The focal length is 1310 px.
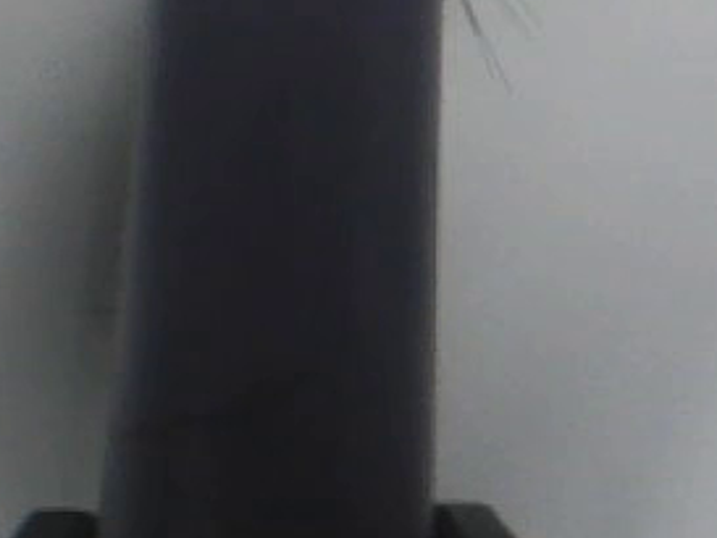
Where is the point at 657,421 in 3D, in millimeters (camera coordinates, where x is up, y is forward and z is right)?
(-26, 233, 51)

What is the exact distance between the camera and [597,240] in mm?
225

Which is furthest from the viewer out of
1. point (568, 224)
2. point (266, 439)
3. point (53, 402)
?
point (568, 224)

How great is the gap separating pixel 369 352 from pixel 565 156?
0.127 metres

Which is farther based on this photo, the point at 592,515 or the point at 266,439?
the point at 592,515

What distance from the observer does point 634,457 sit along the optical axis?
0.760 feet

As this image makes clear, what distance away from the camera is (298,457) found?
0.324 feet

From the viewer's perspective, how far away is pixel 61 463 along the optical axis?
19.0 cm

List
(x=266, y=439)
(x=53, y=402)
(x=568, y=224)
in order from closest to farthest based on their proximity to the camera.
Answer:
(x=266, y=439), (x=53, y=402), (x=568, y=224)

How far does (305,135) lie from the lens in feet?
0.338

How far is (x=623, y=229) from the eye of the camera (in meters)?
0.227

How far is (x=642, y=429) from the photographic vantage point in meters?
0.232

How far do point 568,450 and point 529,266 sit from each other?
3.2 cm

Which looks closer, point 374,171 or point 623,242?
point 374,171

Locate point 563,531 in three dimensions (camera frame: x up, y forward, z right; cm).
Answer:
(-4.5, 22.7, 3.4)

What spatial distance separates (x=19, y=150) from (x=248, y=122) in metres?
0.090

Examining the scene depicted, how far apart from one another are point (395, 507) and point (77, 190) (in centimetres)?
10.1

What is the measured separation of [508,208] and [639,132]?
0.028 metres

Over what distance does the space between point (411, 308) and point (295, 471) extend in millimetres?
16

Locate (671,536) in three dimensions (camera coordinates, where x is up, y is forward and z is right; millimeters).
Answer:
(-47, 236, 54)

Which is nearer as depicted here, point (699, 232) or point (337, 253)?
point (337, 253)

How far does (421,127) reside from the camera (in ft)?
0.358

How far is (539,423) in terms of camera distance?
0.733ft
